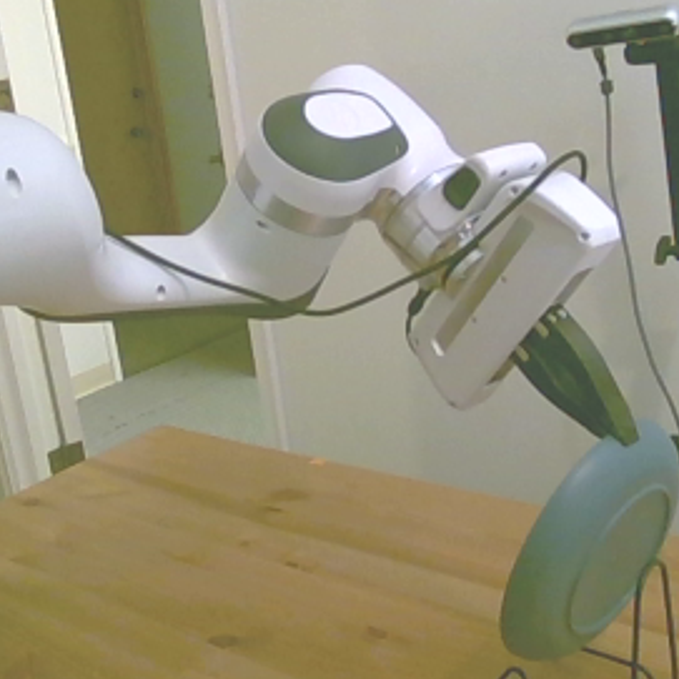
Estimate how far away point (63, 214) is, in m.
0.543
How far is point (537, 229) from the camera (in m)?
0.639
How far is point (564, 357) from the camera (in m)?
0.656
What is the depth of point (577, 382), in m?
0.653
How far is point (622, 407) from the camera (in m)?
0.647
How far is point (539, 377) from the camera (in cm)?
67.7
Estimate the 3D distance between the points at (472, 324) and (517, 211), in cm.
9.5
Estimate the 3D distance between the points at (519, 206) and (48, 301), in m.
0.307
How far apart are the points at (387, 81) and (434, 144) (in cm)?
6.7
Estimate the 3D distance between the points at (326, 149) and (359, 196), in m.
0.044
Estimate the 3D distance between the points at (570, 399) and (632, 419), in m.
0.042
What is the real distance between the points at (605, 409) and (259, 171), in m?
0.277
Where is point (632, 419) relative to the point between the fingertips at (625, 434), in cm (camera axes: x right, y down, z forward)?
0.4, -1.0, -0.2
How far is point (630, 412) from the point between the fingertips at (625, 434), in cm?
1.5
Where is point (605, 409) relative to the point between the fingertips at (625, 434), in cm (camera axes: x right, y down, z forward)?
-1.5, -1.7, -0.7
